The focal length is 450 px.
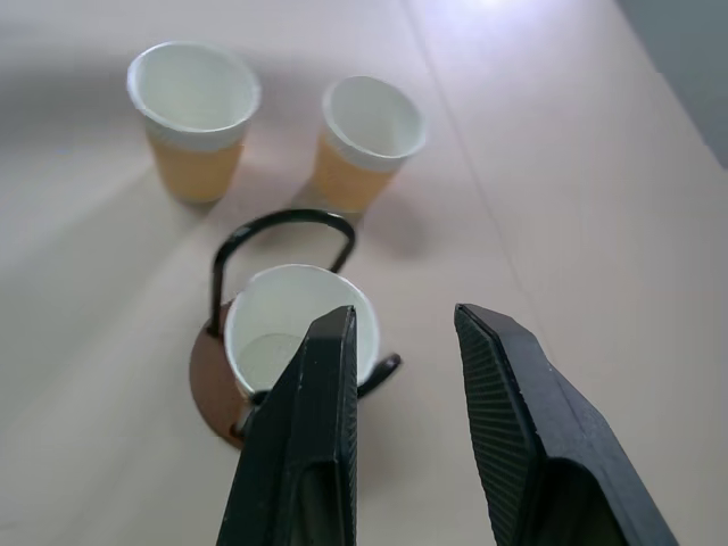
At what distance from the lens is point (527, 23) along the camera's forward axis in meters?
0.591

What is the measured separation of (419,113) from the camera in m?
0.316

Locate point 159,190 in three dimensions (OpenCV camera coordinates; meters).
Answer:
(-0.143, -0.059, 0.325)

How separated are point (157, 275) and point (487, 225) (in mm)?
280

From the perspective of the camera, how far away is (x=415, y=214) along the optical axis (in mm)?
391

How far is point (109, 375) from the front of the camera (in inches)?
10.51

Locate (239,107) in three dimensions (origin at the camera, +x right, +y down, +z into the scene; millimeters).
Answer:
(-80, -111, 302)

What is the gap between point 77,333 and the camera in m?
0.270

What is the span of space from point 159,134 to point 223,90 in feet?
0.210

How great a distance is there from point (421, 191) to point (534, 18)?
1.248ft

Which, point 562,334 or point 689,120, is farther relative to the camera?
point 689,120

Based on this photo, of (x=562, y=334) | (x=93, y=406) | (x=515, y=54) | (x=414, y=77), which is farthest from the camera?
(x=515, y=54)

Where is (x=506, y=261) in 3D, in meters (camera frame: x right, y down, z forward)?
(0.133, -0.009, 0.401)

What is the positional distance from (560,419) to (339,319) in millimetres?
43

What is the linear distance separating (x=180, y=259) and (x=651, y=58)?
2.421 ft

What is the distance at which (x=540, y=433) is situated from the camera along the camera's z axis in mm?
61

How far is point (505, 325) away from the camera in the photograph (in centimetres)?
8.3

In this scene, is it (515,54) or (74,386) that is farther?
(515,54)

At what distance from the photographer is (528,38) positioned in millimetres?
576

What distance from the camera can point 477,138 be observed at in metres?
0.459

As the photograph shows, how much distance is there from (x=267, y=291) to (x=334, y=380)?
17.3 cm

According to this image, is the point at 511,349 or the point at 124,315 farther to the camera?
the point at 124,315

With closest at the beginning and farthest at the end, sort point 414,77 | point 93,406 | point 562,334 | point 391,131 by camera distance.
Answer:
1. point 93,406
2. point 391,131
3. point 562,334
4. point 414,77
